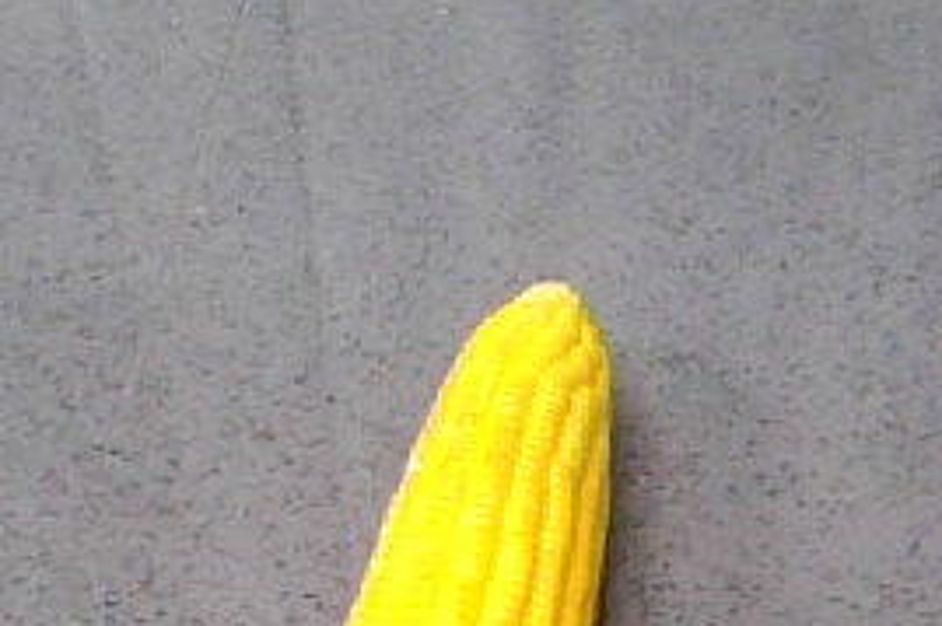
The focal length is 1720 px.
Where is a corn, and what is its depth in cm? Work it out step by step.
Position in the image: (474, 606)
Opposite edges: (383, 526), (600, 566)
Apparent size = sqrt((600 - 383)^2 + (566 - 526)^2) = 221 px
True size: about 4.9 cm
Depth = focal length * true size / apparent size = 1720 * 4.9 / 221 = 38.1 cm
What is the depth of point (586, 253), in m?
0.54
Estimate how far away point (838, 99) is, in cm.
61.5
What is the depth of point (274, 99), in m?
0.64
